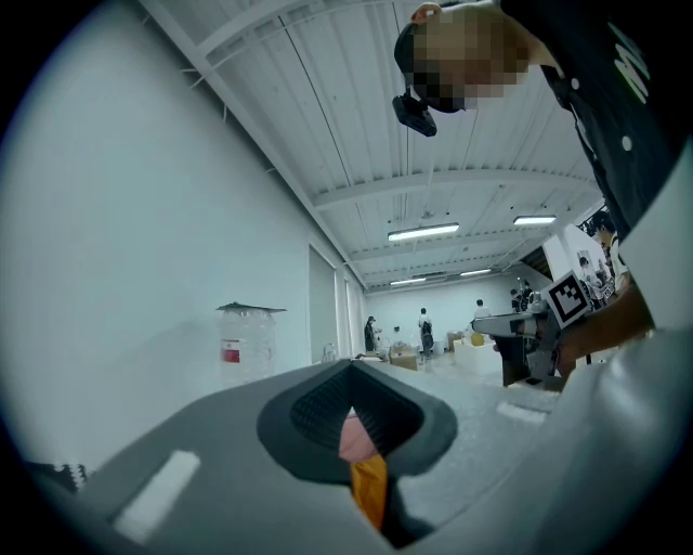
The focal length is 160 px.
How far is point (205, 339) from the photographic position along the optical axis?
649mm

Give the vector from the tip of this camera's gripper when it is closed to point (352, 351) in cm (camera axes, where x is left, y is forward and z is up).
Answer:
(-11.9, 335.6, -157.2)

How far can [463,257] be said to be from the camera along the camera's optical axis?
3950 mm

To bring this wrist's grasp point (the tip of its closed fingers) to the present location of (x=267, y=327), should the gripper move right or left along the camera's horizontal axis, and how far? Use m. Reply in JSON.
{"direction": "left", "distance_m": 0.397}

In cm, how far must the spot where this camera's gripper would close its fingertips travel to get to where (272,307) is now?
127.3

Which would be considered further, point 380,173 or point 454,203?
point 454,203

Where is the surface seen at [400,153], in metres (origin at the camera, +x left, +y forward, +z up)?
(-0.561, 1.427, 1.325)

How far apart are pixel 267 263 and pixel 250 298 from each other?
0.350 m

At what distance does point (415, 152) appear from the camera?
1.403 meters

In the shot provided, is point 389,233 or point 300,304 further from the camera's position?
point 389,233

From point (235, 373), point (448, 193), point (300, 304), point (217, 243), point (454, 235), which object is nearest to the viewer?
point (235, 373)

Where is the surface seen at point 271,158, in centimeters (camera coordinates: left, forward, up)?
(68.7, 121.4, 109.7)

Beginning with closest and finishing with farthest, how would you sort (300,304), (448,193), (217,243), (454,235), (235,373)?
(235,373) < (217,243) < (300,304) < (448,193) < (454,235)

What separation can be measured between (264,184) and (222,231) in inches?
29.07

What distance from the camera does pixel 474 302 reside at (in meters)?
4.099

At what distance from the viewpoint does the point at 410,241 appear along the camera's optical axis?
10.518 feet

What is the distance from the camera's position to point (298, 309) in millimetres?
1587

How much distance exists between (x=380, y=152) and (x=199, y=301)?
196.3 cm

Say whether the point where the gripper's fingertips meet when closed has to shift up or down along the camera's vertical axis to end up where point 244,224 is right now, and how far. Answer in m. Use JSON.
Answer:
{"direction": "up", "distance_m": 0.449}

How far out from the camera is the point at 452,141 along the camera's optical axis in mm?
1219

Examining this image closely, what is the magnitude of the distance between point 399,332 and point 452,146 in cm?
433.6

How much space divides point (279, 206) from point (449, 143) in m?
1.909

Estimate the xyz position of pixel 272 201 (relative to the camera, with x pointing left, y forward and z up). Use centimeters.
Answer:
(71.8, 141.2, 75.4)

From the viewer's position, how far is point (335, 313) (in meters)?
3.027

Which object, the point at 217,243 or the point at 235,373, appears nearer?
the point at 235,373

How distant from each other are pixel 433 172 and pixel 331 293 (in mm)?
2468

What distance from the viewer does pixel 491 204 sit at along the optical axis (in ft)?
6.748
